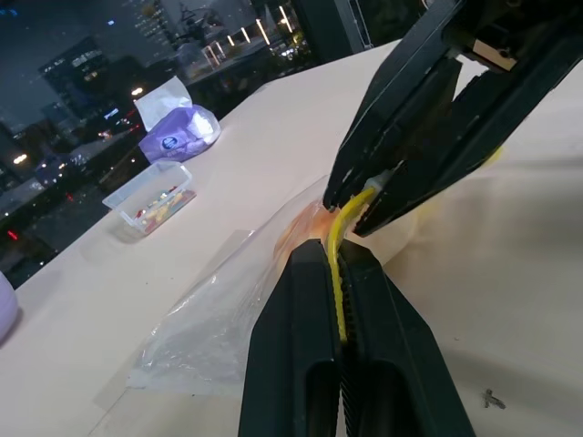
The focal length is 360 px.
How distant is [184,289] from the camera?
0.30 metres

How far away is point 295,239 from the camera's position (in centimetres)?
16.1

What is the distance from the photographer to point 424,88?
9.3cm

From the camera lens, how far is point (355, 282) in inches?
2.84

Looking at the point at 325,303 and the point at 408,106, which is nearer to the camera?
the point at 325,303

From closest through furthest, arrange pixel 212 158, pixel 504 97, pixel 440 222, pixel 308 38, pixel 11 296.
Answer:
pixel 504 97 < pixel 440 222 < pixel 11 296 < pixel 212 158 < pixel 308 38

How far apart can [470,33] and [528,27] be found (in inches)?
0.54

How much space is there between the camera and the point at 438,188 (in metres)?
0.09

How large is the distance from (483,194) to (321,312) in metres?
0.20

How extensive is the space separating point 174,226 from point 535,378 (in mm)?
373

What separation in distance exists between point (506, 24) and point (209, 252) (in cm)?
28.5

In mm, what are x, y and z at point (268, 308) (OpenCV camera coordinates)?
(-5, 17, 70)

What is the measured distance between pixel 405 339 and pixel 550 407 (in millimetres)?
109

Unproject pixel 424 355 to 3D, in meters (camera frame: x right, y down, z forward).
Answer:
(0.022, 0.023, 0.060)

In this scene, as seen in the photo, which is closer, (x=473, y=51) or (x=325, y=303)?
(x=325, y=303)

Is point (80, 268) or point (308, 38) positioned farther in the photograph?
point (308, 38)

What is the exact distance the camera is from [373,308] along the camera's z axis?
0.07 meters

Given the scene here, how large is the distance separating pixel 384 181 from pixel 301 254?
0.04m

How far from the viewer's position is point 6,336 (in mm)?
391

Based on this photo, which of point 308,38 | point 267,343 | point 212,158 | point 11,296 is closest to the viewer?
point 267,343

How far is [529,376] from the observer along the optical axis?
139 mm

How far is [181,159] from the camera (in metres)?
0.63

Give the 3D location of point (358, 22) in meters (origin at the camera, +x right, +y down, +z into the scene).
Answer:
(0.186, -0.574, 1.022)
